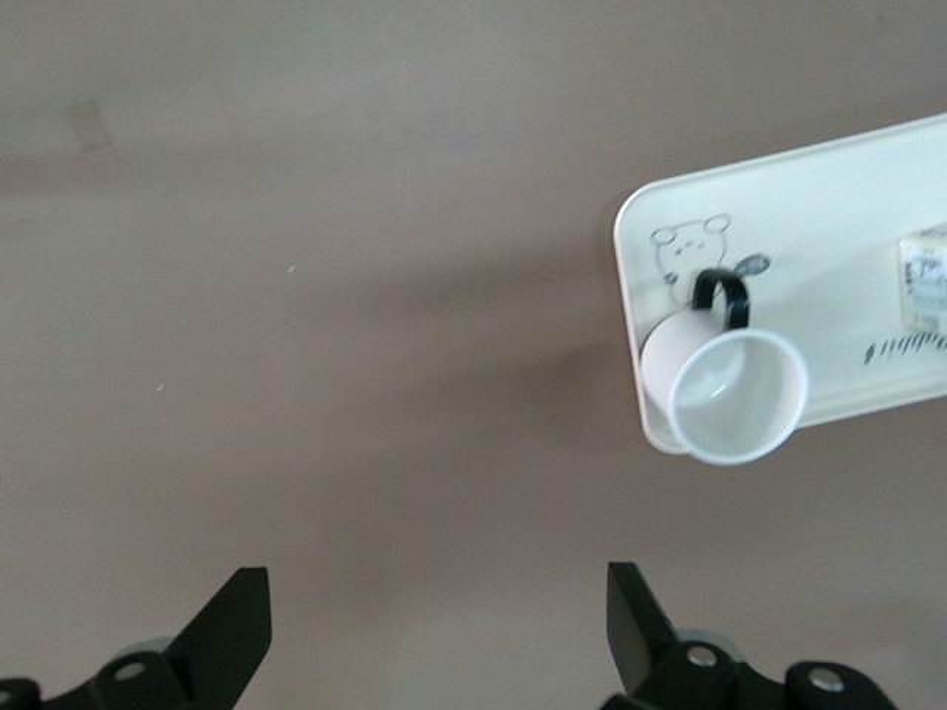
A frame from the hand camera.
Q1. Side offset from my fingertips to the tray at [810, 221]? No need to be exact.
A1. right 26 cm

Q2. Does the cup lie left or right of the jaws?
A2. right

Q3. Relative to the gripper's current aim, how far over and up or down is the handle? No need to be exact.
A3. right 18 cm, up 9 cm

Q4. How much approach distance remains between the fingertips and the cup? No need to be exact.
A4. 30 cm

Q5. how far forward along the tool axis is the handle relative to the finger tips
No need to be exact.
A5. 22 cm

Q6. What is the vertical displacement of the tray from the gripper axis in the gripper's frame? No need to be exact.
A6. up 14 cm

